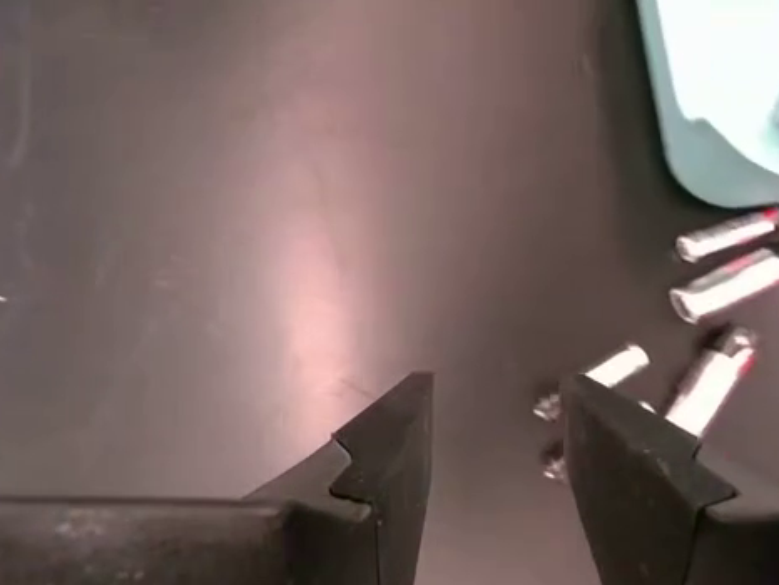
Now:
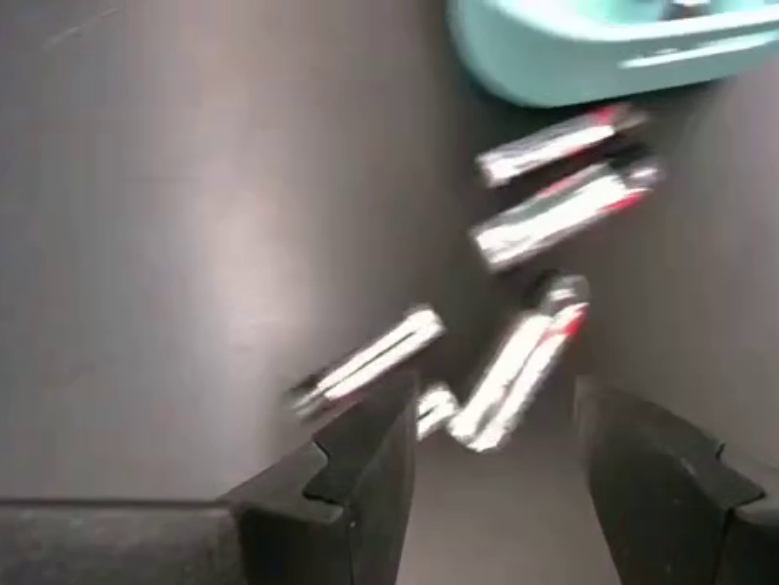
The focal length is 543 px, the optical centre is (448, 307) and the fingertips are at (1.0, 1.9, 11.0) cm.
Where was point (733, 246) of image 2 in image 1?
out of view
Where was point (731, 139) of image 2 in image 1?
out of view
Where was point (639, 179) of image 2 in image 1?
out of view
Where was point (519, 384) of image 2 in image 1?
[707, 407]
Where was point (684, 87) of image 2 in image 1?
out of view
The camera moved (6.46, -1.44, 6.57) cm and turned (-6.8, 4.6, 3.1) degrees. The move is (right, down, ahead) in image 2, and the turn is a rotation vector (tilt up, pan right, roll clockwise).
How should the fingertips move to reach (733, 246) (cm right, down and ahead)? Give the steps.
Same point in image 1: out of view, so can't triangulate
Depth ≈ 16.1 cm
Right of the camera = (x − centre x) × depth / focal length = (733 − 448) × 16.1 / 543 = 8.5 cm
Down from the camera = (y − centre y) × depth / focal length = (246 − 307) × 16.1 / 543 = -1.8 cm
Offset = (right, down, depth) − fingertips = (8.5, -1.8, 16.1) − (1.0, 1.9, 11.0) = (7.5, -3.7, 5.1) cm
Between the fingers? no
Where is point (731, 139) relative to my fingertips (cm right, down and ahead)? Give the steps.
Same point in image 1: out of view, so can't triangulate
Depth ≈ 16.0 cm
Right of the camera = (x − centre x) × depth / focal length = (731 − 448) × 16.0 / 543 = 8.3 cm
Down from the camera = (y − centre y) × depth / focal length = (139 − 307) × 16.0 / 543 = -5.0 cm
Offset = (right, down, depth) − fingertips = (8.3, -5.0, 16.0) − (1.0, 1.9, 11.0) = (7.3, -6.9, 5.0) cm
Between the fingers? no
